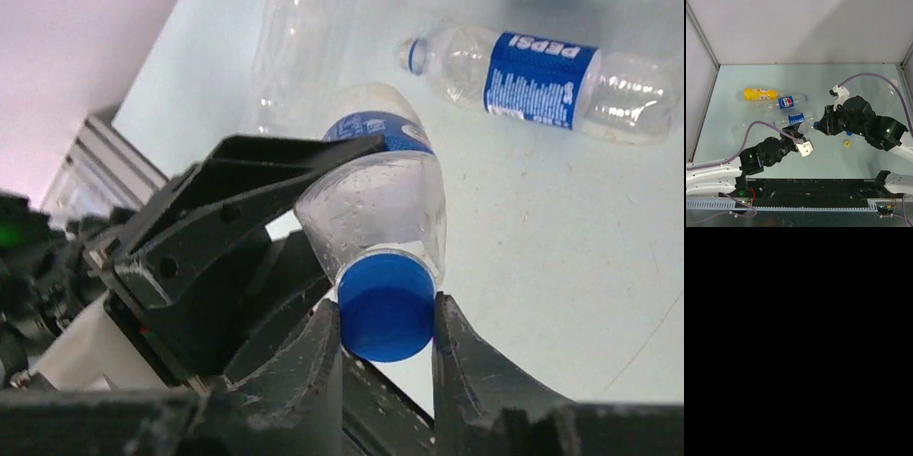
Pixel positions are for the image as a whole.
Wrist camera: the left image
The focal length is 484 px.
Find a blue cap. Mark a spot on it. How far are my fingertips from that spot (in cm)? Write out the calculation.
Where the fingertips would meet: at (389, 308), depth ≈ 14.9 cm
Blue cap: at (386, 308), depth ≈ 13.7 cm
Forward = object depth - fingertip depth = 13.7 - 14.9 = -1.2 cm
Right of the fingertips ≈ -0.1 cm
Down from the fingertips ≈ -0.1 cm
Distance = √(forward² + right² + down²) = √((-1.2)² + (-0.1)² + (-0.1)²) = 1.2 cm
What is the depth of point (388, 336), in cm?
13.9
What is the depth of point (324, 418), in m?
0.09
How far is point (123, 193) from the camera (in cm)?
62.3
